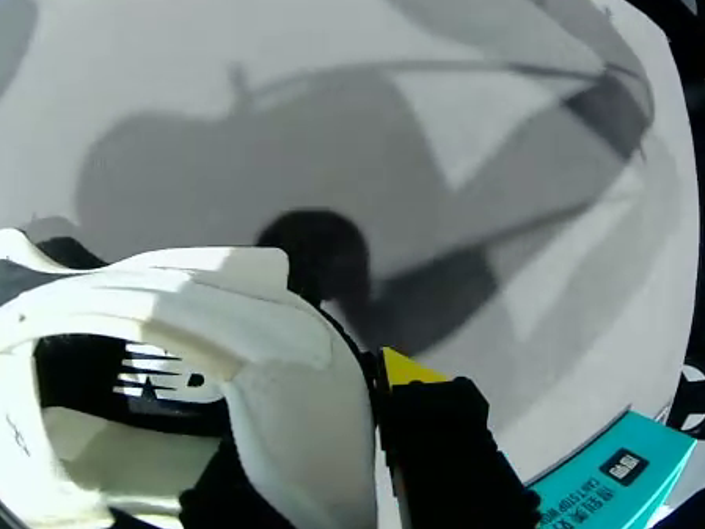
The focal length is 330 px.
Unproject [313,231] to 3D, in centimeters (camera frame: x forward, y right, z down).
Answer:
(19.9, -2.4, -2.0)

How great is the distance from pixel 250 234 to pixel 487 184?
0.546 ft

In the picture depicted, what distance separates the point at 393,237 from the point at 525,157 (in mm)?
129

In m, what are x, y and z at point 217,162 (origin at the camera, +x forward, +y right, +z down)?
(0.179, -0.081, -0.059)

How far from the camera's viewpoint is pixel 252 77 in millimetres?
176

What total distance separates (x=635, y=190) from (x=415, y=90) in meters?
0.296

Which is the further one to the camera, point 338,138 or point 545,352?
point 545,352

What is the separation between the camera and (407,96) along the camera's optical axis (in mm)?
200

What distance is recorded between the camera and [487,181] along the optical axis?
22.2 cm

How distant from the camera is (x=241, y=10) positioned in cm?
16.5

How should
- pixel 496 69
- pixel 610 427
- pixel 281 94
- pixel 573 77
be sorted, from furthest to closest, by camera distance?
pixel 610 427 → pixel 573 77 → pixel 496 69 → pixel 281 94

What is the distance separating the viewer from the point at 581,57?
0.233m

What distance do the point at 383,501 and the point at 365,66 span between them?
0.348 metres

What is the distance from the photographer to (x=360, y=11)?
183 millimetres

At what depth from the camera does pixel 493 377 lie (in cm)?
24.8

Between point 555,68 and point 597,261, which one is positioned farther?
point 597,261

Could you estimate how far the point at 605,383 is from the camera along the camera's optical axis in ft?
0.986

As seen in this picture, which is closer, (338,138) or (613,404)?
(338,138)

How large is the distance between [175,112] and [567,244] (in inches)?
12.64

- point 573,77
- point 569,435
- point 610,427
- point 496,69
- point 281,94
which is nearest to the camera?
point 281,94

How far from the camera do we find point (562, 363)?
270mm

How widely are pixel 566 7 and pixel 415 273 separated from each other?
340 millimetres

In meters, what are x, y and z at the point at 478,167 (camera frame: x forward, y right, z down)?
(0.218, 0.090, -0.069)
